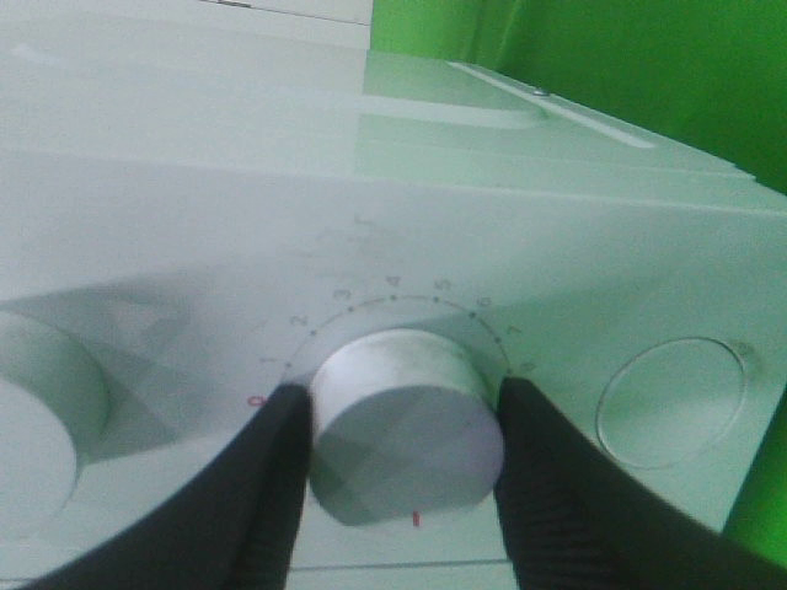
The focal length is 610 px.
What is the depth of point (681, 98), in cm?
20.5
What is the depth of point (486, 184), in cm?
11.0
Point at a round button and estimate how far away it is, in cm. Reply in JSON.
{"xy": [670, 398], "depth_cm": 13.4}
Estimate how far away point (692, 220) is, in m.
0.116
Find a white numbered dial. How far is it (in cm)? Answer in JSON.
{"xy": [406, 430], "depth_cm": 10.8}
